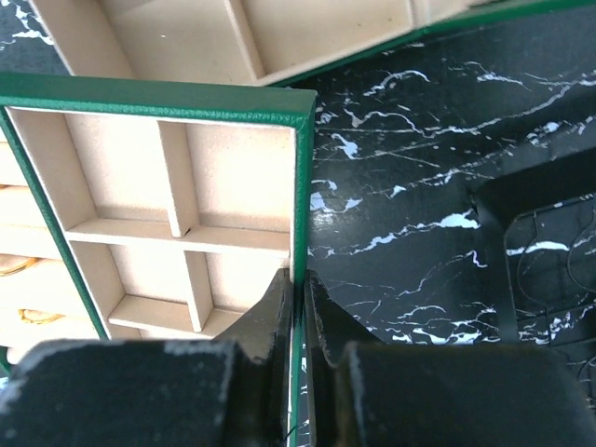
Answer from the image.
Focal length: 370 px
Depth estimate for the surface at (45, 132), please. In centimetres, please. Estimated at 11.4cm.
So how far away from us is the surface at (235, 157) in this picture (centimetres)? Around 12.2cm.
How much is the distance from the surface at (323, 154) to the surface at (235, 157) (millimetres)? Close to 141mm.
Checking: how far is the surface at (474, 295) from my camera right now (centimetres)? Depth: 30.3cm.
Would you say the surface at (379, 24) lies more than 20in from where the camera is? no
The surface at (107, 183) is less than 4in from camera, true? no
